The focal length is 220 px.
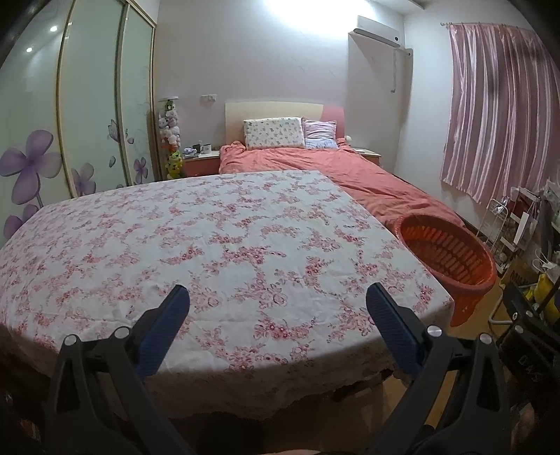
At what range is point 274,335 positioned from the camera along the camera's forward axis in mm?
198

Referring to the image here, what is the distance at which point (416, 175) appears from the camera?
2590mm

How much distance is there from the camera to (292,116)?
7.484ft

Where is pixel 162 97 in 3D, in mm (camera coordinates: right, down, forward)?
(-1349, -1519, 1876)

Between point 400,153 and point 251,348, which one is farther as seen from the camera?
point 400,153

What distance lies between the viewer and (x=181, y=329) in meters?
0.193

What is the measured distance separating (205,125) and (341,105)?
1.713 m

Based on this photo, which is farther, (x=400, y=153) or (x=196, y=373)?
(x=400, y=153)

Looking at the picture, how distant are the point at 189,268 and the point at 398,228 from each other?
0.398 meters

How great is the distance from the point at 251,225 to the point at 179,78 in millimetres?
2488

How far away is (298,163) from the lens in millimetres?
1743

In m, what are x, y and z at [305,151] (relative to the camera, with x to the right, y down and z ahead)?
(0.277, -0.808, 2.146)

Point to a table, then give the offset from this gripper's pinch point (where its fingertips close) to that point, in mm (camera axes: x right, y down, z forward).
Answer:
(210, 238), offset (-112, -18, 210)

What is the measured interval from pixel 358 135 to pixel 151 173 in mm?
2681

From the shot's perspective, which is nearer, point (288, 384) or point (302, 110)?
point (288, 384)

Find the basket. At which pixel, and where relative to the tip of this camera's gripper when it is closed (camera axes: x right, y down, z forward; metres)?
[452, 256], offset (0.466, 0.039, 0.307)

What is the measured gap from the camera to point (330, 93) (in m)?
2.284

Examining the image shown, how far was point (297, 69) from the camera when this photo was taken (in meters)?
2.057

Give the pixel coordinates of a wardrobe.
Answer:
(88, 105)

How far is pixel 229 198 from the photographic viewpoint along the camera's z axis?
478mm
